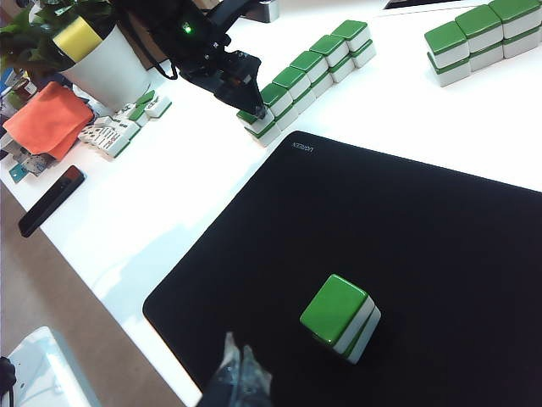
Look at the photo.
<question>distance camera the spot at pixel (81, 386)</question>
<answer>Around 41.7 cm</answer>
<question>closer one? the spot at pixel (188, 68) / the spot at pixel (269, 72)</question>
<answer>The spot at pixel (188, 68)</answer>
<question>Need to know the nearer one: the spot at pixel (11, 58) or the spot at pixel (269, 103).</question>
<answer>The spot at pixel (269, 103)</answer>
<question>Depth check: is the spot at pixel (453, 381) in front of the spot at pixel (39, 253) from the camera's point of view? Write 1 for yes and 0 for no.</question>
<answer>1</answer>
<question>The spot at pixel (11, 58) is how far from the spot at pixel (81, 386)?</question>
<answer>Around 66.4 cm</answer>
